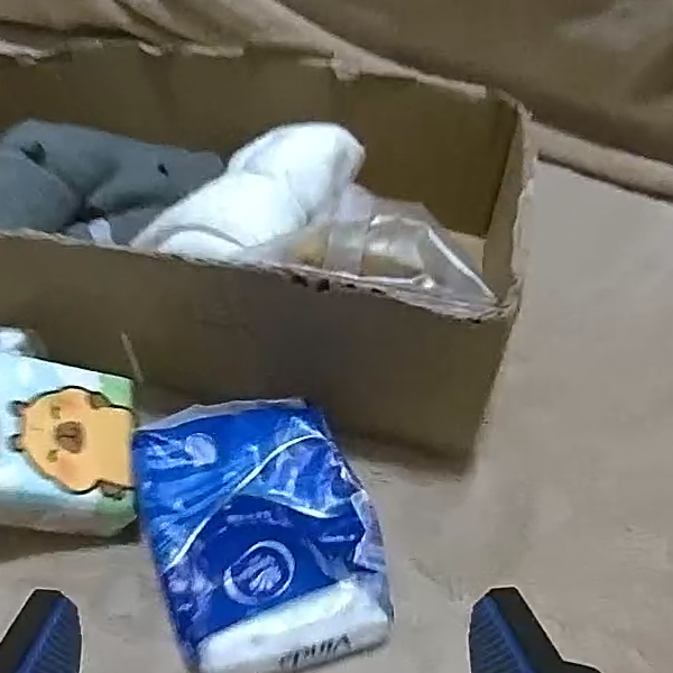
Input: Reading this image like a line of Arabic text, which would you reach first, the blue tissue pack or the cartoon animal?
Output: the blue tissue pack
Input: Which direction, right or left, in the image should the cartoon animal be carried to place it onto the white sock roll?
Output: right
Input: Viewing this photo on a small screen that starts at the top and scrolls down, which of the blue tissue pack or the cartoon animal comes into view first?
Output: the cartoon animal
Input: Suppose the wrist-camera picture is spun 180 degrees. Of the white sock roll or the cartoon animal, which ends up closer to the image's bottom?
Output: the white sock roll
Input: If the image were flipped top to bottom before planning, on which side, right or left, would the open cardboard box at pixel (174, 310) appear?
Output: left
